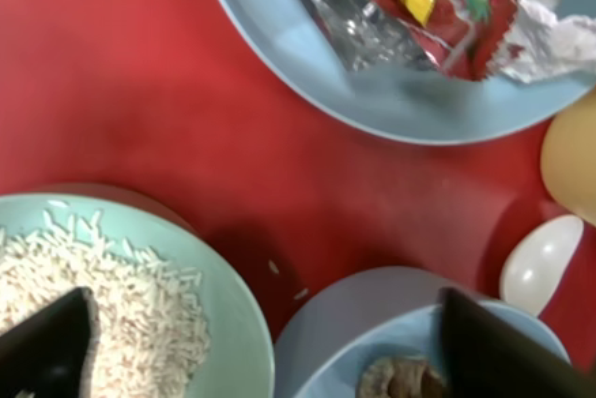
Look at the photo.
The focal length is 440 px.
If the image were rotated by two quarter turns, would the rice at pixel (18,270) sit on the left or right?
right
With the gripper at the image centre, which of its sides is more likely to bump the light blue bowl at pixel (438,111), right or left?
right
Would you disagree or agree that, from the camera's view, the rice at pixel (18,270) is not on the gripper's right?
agree
